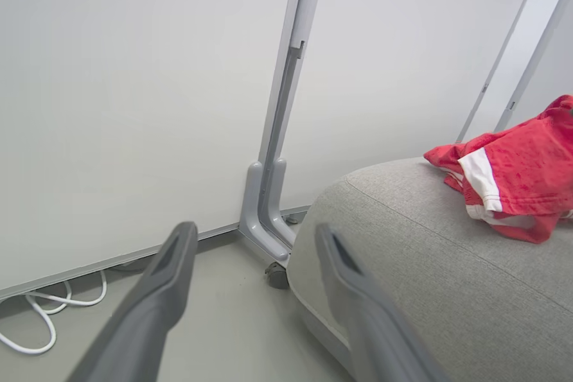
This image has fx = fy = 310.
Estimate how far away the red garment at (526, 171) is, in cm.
34.9
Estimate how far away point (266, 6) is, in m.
0.554
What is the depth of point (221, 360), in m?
0.557
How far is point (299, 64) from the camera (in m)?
0.667
